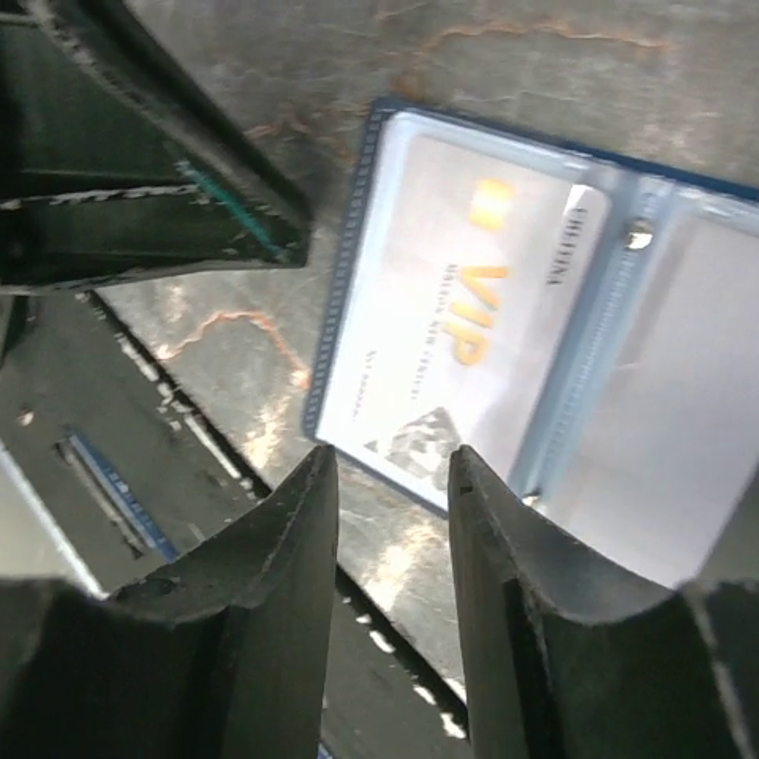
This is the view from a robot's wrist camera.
length the white credit card near (479, 244) please
(Unit: m)
Answer:
About 0.092 metres
Can you estimate how far the white credit card near (479, 244) is from the card holder near (721, 359)? (Unit: m)
Answer:
About 0.063 metres
Which is farther out, the card holder near (721, 359) or the white credit card near (479, 244)?
Answer:
The white credit card
